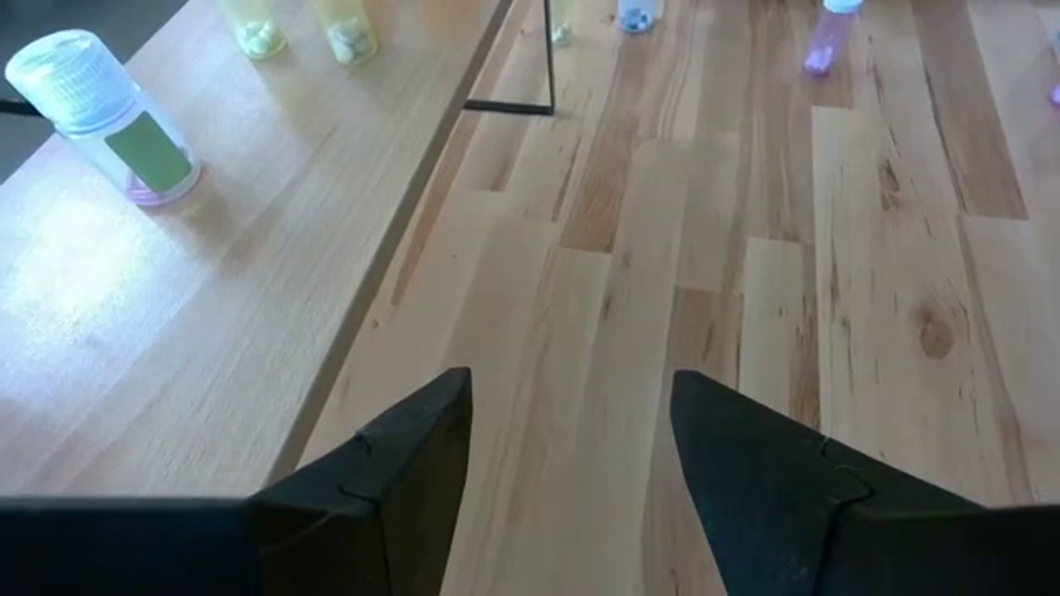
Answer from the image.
**Which of these is closer to the viewer: the yellowish bottle @ [340, 30] or the pink bottle @ [819, 65]? Return JSON.**
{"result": "yellowish bottle"}

**Please tell me the depth of the green label as seen from the camera. (Unit: centimetres) Return JSON.**
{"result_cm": 21.4}

**Would a ruler show the green label as wider than 3 centimeters? Return JSON.**
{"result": false}

